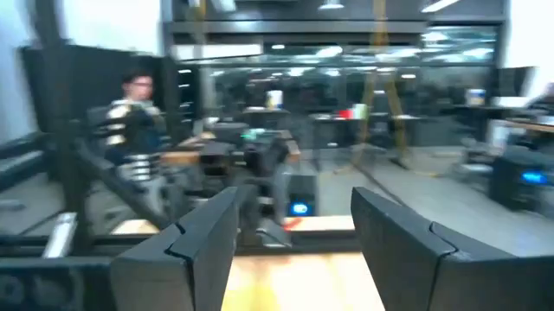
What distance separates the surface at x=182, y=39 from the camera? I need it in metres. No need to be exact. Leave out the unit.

4.37

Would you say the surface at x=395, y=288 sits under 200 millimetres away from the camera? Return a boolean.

True

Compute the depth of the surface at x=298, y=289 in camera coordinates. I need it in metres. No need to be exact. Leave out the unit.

0.50

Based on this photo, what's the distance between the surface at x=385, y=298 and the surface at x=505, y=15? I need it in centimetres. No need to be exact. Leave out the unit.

569

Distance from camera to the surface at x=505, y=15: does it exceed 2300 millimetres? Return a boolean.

True

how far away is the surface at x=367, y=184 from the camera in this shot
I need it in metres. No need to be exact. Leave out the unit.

3.46

